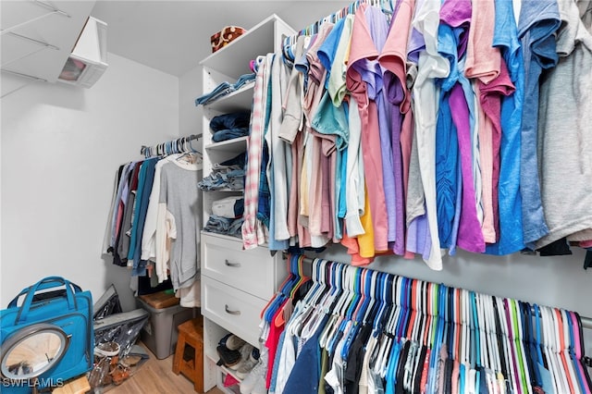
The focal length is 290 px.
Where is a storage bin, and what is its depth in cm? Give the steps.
Location: (162, 325)
Endpoints: (160, 292), (162, 358)
Size in pixels = √((162 − 160)² + (358 − 292)²) = 66 px
True size ≈ 40.8 cm
Distance from the camera = focal length × true size / size in pixels = 290 × 40.8 / 66 = 179.3 cm
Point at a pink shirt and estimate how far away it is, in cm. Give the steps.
Location: (368, 125)
Endpoints: (357, 10), (381, 249)
Size in pixels = √((381 − 357)² + (249 − 10)²) = 240 px
True size ≈ 65.6 cm
Distance from the camera = focal length × true size / size in pixels = 290 × 65.6 / 240 = 79.3 cm
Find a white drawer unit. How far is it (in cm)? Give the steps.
Location: (225, 253)
Endpoints: (222, 387), (247, 29)
Size in pixels = √((247 − 222)² + (387 − 29)²) = 359 px
True size ≈ 168.1 cm
Distance from the camera = focal length × true size / size in pixels = 290 × 168.1 / 359 = 135.8 cm
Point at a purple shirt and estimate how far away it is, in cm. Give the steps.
Location: (382, 110)
Endpoints: (371, 6), (391, 245)
Size in pixels = √((391 − 371)² + (245 − 6)²) = 240 px
True size ≈ 65.9 cm
Distance from the camera = focal length × true size / size in pixels = 290 × 65.9 / 240 = 79.6 cm
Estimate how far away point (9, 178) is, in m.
1.552
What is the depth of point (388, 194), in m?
0.782
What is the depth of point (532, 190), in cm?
62.5
